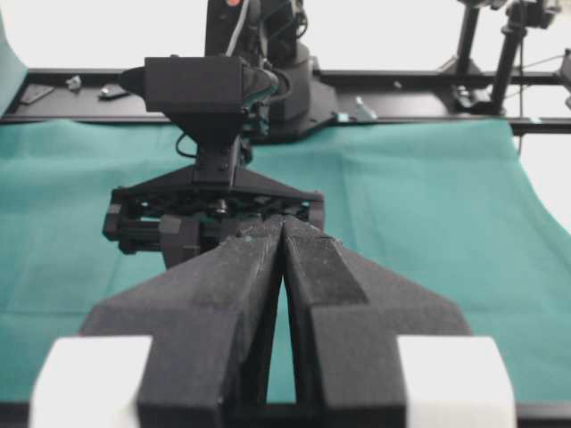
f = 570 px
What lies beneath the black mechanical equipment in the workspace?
A teal, cloth-like covering lies beneath the black equipment.
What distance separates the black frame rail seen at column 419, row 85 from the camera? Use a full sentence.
The depth at the black frame rail seen at column 419, row 85 is 81.2 centimetres.
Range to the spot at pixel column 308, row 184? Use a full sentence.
The spot at pixel column 308, row 184 is at a depth of 61.1 centimetres.
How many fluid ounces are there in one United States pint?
16 fluid ounces
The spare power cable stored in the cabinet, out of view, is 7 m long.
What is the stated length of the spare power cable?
7 m
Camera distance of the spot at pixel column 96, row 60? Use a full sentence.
Measured from the camera, the spot at pixel column 96, row 60 is 86.9 centimetres away.
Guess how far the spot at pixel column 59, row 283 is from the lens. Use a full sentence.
From the lens, the spot at pixel column 59, row 283 is about 48.7 centimetres away.
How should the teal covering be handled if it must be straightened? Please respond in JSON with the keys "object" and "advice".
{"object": "teal covering", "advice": "Pull gently and evenly from an edge, keeping it clear of the mechanical equipment."}
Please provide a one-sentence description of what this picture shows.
The picture shows a dark gripper with white patches reaching over a work surface covered in teal material, with black robotic equipment and a dark frame at the far side.
